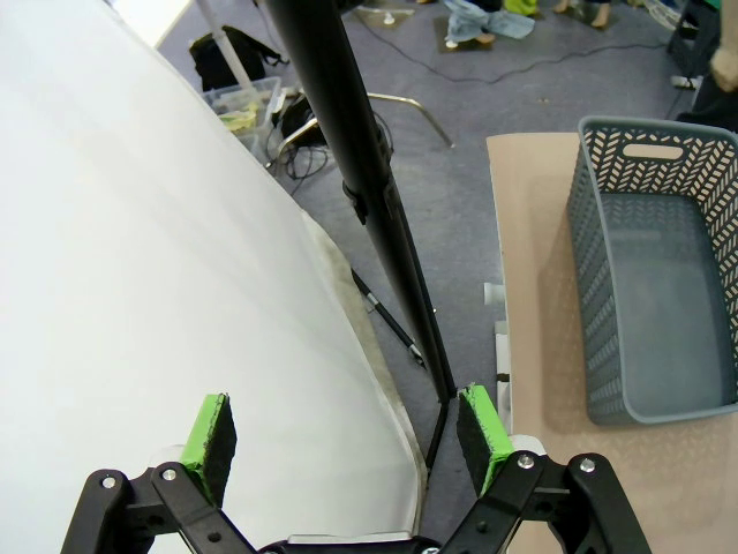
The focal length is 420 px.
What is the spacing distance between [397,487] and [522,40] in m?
2.09

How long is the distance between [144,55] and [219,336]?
0.71m

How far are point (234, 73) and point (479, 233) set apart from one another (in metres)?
1.38

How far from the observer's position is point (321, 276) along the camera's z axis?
1.34 m

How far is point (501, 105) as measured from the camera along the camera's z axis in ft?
5.42

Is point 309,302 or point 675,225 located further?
point 309,302

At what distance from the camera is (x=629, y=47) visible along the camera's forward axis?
164.8 centimetres

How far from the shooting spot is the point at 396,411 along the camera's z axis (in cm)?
123.7

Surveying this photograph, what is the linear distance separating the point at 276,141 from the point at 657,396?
1790 millimetres

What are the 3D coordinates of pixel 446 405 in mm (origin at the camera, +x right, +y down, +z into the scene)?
(248, 351, 1164)

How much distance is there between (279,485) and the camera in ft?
1.53

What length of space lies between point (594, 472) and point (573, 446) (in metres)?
0.34

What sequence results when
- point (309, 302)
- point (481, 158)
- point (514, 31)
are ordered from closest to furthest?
point (309, 302), point (481, 158), point (514, 31)

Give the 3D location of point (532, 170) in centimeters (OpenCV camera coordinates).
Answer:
(22.2, -14.9, 50.2)

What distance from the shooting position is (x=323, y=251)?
1.51 metres

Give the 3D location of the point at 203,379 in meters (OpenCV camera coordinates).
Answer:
(-0.177, 0.106, 0.439)

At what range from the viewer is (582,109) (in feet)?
5.10

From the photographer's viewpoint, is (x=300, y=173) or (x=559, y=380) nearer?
(x=559, y=380)

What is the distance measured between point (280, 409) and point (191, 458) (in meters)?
0.49

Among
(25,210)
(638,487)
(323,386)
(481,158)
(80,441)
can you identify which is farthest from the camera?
(481,158)

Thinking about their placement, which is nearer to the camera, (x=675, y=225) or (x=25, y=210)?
(x=25, y=210)

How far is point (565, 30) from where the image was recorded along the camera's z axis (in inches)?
70.05

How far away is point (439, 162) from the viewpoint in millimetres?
1606
